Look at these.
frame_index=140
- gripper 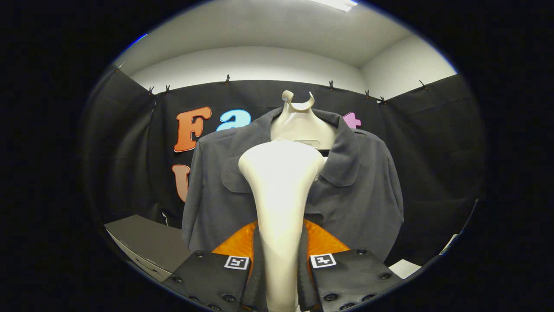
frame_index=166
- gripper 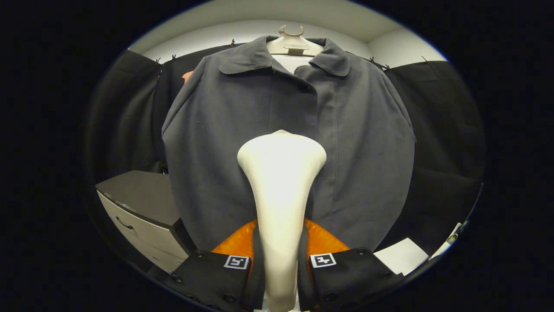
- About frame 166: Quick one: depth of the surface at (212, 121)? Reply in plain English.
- The surface at (212, 121) lies at roughly 18.9 cm from the camera.
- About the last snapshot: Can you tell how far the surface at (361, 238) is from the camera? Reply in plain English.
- The scene depth at the surface at (361, 238) is 19.2 cm.
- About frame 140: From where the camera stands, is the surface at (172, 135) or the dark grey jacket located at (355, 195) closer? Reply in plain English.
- For the surface at (172, 135) versus the dark grey jacket located at (355, 195), closer to the camera is the dark grey jacket located at (355, 195).
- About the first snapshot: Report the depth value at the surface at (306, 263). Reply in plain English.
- The camera is separated from the surface at (306, 263) by 6.3 cm.
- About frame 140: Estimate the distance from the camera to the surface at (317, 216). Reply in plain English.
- The distance from the camera to the surface at (317, 216) is 21.0 cm.
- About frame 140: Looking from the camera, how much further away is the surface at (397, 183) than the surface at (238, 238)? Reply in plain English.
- The offset in depth of the surface at (397, 183) relative to the surface at (238, 238) is 12.8 cm.
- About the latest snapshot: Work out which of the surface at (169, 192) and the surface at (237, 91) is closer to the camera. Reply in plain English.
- Between the surface at (169, 192) and the surface at (237, 91), the lens is nearest to the surface at (237, 91).
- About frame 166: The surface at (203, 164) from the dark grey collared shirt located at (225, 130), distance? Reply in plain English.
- The surface at (203, 164) and the dark grey collared shirt located at (225, 130) sit about 6.6 cm from each other.
